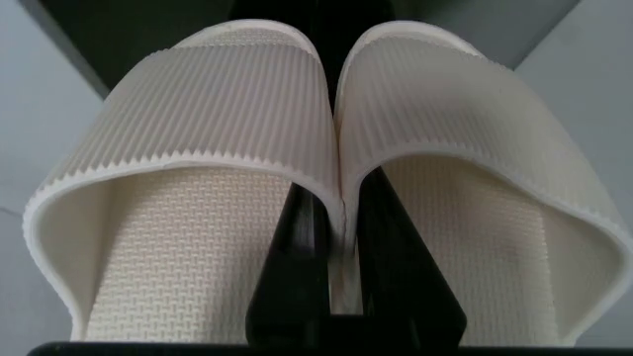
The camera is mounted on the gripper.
1. What's the distance from my viewpoint to the surface at (31, 312)?
A: 1028 millimetres B: 1601 millimetres C: 660 millimetres
C
2. Could you estimate how far the surface at (49, 335) is from the camera?
A: 299 millimetres B: 67 millimetres C: 141 millimetres D: 631 millimetres
D
3. In this picture, how far from the camera is the surface at (50, 329)?
A: 375 millimetres B: 643 millimetres
B
